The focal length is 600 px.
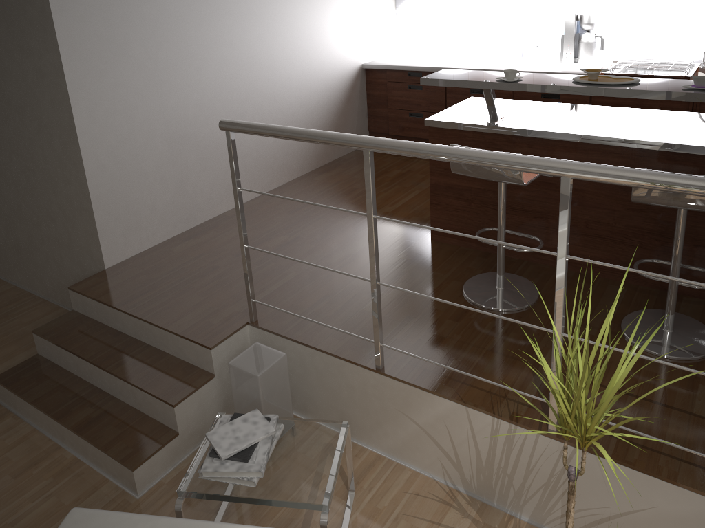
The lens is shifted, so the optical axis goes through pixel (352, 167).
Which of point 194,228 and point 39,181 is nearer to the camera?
point 39,181

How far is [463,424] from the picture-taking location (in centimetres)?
243

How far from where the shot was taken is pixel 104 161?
361cm

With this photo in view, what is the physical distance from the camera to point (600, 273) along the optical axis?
3.26 metres

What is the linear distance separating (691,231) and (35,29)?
142 inches

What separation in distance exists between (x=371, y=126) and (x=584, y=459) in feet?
15.3

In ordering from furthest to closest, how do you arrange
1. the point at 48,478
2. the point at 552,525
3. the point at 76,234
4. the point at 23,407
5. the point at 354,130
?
1. the point at 354,130
2. the point at 76,234
3. the point at 23,407
4. the point at 48,478
5. the point at 552,525

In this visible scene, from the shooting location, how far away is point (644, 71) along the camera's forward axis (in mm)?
4890

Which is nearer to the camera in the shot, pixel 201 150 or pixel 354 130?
pixel 201 150

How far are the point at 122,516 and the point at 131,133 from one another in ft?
7.85

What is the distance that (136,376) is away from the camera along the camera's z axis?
293 centimetres

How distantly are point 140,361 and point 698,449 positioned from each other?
2.46 metres

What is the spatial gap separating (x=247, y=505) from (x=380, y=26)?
445 centimetres

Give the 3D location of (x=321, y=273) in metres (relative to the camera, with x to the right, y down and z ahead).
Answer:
(-0.18, 0.61, 3.50)

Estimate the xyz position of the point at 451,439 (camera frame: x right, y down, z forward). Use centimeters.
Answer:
(41, 113, 249)

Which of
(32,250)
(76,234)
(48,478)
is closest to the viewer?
(48,478)

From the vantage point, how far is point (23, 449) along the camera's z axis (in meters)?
2.92

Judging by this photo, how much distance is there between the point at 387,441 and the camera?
271 cm

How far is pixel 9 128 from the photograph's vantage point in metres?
3.89

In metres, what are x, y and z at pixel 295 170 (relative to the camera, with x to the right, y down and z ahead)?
(-0.49, 0.02, 5.11)

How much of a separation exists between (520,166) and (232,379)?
1630mm

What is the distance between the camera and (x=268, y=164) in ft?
15.8
